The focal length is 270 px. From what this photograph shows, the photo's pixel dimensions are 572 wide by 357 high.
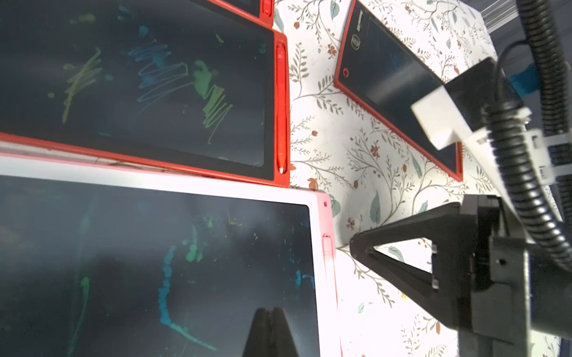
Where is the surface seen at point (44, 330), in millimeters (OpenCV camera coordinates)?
(-112, 66, 122)

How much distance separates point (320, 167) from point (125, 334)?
0.584 ft

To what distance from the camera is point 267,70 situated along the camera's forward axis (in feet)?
0.77

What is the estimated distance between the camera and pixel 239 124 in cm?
20.6

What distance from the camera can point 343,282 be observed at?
0.754ft

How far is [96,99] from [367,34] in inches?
12.03

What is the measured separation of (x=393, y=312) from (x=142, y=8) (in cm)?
30.5

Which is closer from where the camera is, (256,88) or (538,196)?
(538,196)

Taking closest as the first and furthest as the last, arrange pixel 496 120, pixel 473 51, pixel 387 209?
pixel 496 120 → pixel 387 209 → pixel 473 51

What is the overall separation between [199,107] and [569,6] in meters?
0.77

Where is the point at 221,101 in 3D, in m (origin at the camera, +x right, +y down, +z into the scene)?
(-0.050, -0.055, 0.202)

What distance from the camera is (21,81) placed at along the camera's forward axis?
0.450 feet

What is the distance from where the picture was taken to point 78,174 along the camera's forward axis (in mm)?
145

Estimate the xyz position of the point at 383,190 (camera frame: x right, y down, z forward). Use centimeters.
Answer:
(9.7, 1.1, 28.6)

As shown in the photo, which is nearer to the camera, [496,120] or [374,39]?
[496,120]

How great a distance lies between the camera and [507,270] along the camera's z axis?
0.13 m

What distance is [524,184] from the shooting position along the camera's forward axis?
0.10 meters

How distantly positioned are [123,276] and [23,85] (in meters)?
0.11

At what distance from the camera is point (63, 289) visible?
129 mm

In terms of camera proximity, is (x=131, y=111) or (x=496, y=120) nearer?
(x=496, y=120)

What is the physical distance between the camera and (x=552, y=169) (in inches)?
5.85

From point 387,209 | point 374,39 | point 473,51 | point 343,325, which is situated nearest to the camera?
point 343,325

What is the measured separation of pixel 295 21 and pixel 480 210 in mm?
226
